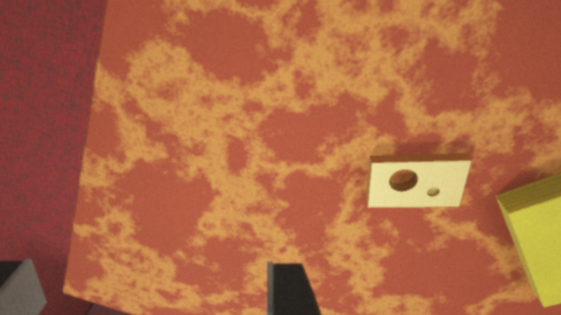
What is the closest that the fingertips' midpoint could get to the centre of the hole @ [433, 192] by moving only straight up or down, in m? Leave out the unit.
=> 0.17
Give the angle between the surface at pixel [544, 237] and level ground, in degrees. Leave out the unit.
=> 0
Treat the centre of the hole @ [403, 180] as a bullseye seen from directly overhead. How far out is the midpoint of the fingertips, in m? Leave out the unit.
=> 0.14
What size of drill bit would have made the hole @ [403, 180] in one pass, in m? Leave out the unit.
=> 0.02
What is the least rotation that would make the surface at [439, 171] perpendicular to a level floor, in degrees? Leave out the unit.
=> 90
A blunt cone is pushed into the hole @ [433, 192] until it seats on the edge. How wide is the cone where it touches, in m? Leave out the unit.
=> 0.01
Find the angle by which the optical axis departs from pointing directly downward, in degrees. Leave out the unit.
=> 33
